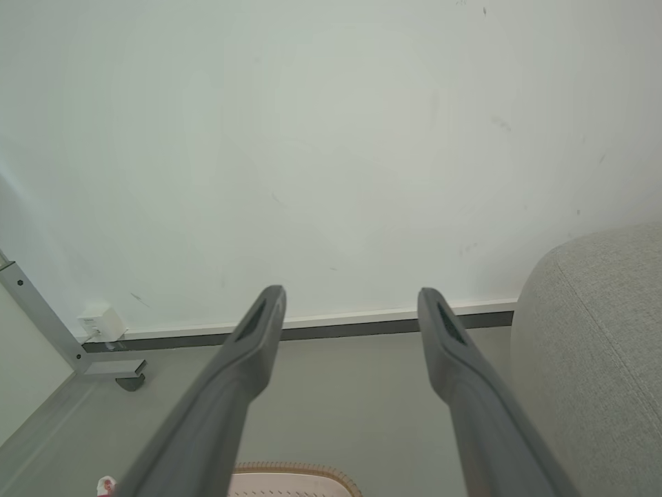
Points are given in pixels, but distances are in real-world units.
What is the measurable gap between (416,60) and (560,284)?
39.5 cm

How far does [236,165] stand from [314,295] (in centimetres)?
32.5

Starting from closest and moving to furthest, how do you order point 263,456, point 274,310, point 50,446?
point 274,310
point 263,456
point 50,446

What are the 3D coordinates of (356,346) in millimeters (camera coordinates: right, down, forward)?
(56, 239, 796)

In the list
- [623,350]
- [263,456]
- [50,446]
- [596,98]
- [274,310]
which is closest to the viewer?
[274,310]

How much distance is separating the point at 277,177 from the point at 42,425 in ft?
2.591

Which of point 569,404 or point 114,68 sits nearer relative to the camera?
point 569,404

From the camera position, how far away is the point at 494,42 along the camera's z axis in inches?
19.49

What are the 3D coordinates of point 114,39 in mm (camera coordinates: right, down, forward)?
(-372, -356, 607)

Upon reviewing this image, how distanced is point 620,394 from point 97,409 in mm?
1049

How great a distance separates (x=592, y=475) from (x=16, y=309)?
103.7 cm

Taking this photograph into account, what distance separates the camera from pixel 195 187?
0.715m

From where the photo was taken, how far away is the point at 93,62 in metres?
0.633

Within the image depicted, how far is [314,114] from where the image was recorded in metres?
0.599

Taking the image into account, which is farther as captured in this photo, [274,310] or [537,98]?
[537,98]

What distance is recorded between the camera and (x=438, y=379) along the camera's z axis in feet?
0.268

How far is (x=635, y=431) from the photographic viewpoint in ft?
0.660

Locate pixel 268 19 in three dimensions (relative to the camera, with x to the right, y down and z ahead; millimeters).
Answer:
(-98, -354, 547)

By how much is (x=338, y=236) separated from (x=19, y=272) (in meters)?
0.697

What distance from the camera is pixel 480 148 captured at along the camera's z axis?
0.567m

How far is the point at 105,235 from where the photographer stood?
2.700 ft

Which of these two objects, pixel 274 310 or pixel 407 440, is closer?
pixel 274 310

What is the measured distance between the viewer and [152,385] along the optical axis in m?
0.857
